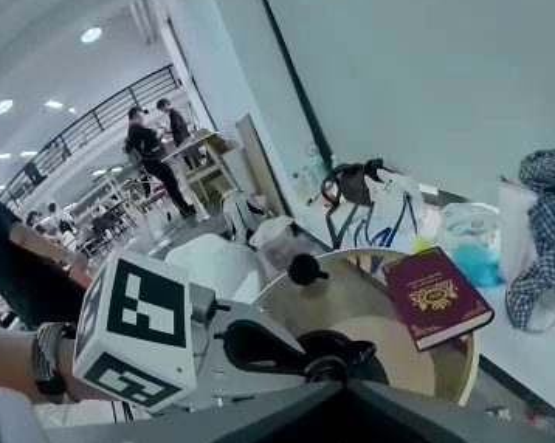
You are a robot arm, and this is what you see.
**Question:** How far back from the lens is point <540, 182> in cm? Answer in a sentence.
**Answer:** From the lens, point <540, 182> is about 27.1 cm away.

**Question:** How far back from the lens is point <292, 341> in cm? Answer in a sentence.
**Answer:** From the lens, point <292, 341> is about 23.5 cm away.

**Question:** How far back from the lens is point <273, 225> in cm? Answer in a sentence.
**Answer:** From the lens, point <273, 225> is about 160.0 cm away.

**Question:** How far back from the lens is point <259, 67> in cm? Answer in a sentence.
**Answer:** From the lens, point <259, 67> is about 129.0 cm away.

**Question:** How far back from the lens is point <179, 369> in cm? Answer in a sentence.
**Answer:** From the lens, point <179, 369> is about 12.9 cm away.

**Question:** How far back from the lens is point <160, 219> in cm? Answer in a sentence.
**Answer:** From the lens, point <160, 219> is about 341.1 cm away.

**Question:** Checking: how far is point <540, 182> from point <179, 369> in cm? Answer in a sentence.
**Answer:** Point <540, 182> and point <179, 369> sit about 59.1 cm from each other.

